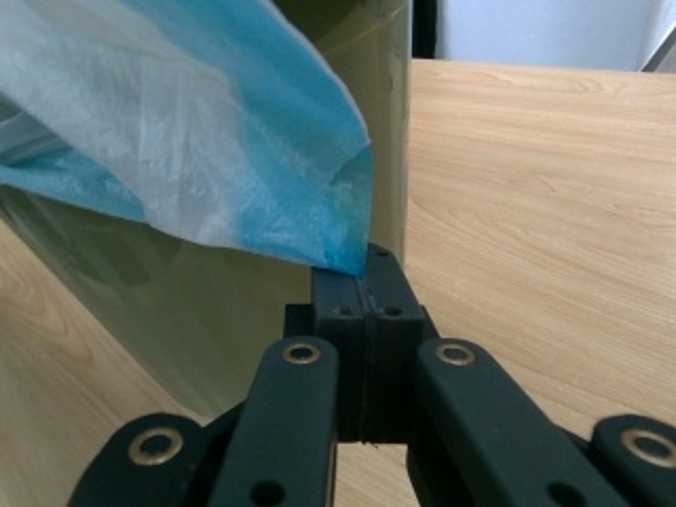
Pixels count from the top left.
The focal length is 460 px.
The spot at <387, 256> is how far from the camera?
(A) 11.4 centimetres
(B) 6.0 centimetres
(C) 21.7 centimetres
A
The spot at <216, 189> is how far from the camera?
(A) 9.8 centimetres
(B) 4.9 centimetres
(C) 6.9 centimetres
A
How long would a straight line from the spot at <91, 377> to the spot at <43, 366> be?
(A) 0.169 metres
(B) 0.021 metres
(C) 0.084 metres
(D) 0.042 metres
D
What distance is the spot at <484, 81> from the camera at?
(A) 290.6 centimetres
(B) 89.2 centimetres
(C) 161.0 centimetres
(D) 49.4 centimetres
D
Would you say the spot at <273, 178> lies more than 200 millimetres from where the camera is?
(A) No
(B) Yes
A
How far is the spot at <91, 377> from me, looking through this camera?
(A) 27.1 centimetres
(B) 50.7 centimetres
A
